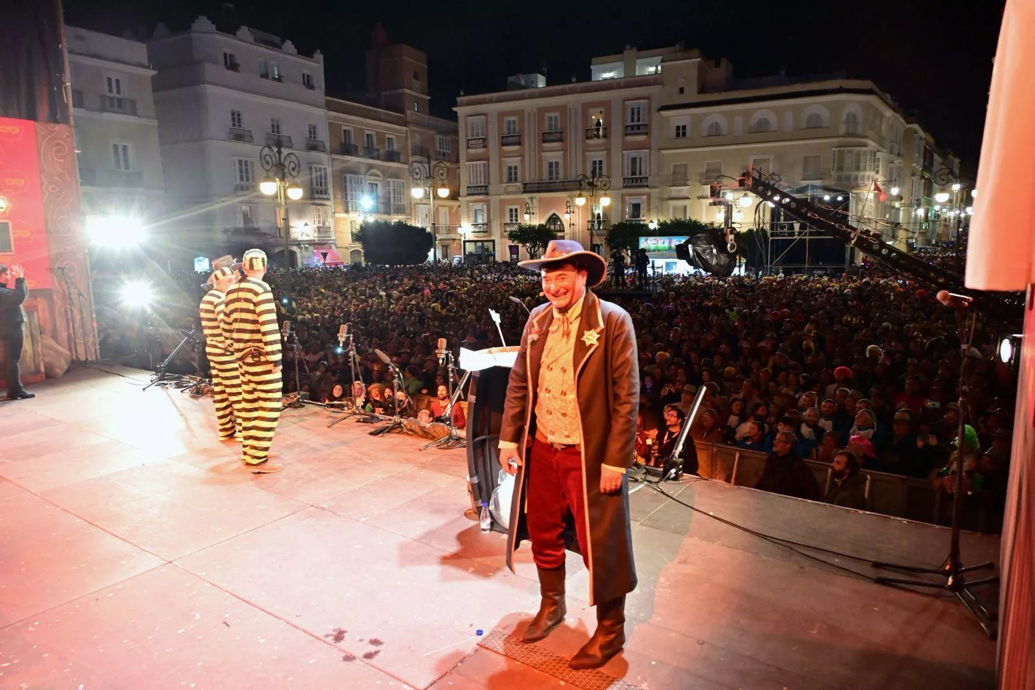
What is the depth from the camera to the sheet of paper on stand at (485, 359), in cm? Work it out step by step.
Edge pixels: (458, 359), (516, 358)
Actual size across the line of sight ≈ 34.4 cm
Size in the image = sqrt((516 - 458)^2 + (359 - 358)^2) = 58 px
Focal length ≈ 670 px
Distance = focal length * actual size / size in the image = 670 * 34.4 / 58 = 397.4 cm
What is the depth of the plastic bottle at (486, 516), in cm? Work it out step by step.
Edge pixels: (485, 502), (485, 532)
Actual size across the line of sight ≈ 18.4 cm
Size in the image = 532 - 502 = 30 px
Distance = focal length * actual size / size in the image = 670 * 18.4 / 30 = 410.9 cm
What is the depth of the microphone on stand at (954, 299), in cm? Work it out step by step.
Edge pixels: (935, 295), (970, 304)
Actual size across the line of sight ≈ 18.3 cm
Size in the image = sqrt((970 - 935)^2 + (304 - 295)^2) = 36 px
Distance = focal length * actual size / size in the image = 670 * 18.3 / 36 = 340.6 cm
